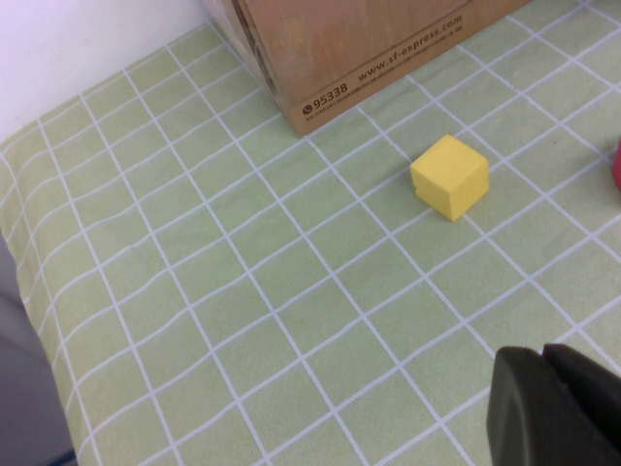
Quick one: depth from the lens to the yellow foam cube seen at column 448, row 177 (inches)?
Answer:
About 15.0 in.
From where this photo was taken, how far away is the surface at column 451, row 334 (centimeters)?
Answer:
About 36.2 cm.
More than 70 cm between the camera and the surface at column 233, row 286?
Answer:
No.
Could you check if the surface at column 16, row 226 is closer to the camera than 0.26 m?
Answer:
No.
